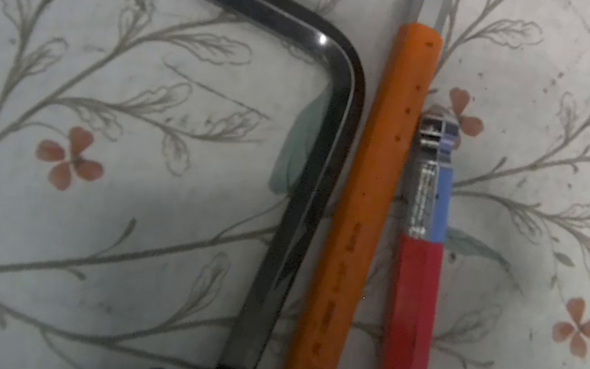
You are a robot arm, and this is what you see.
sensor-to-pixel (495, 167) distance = 11.2 cm
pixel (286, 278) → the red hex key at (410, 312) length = 2.9 cm
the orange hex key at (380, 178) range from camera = 10.3 cm
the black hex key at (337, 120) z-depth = 10.7 cm
